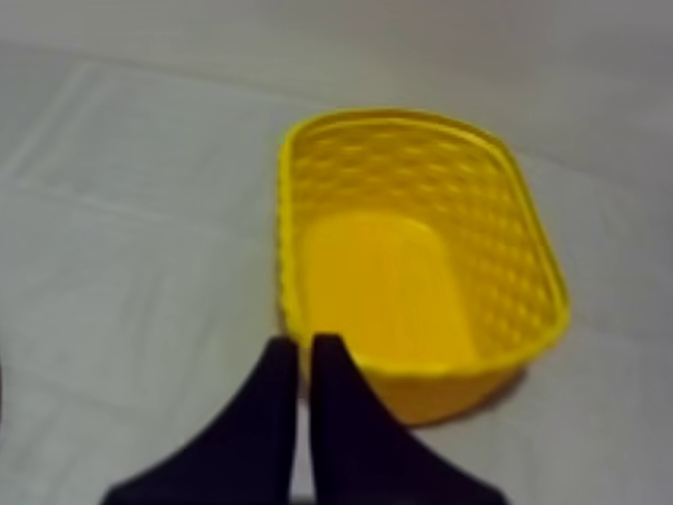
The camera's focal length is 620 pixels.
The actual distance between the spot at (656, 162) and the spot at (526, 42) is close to 192 mm.
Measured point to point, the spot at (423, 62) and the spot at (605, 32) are 176 mm apart.
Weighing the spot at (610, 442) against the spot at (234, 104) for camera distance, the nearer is the spot at (610, 442).
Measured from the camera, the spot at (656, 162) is 572 mm away.
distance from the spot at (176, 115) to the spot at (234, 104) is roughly 57 mm
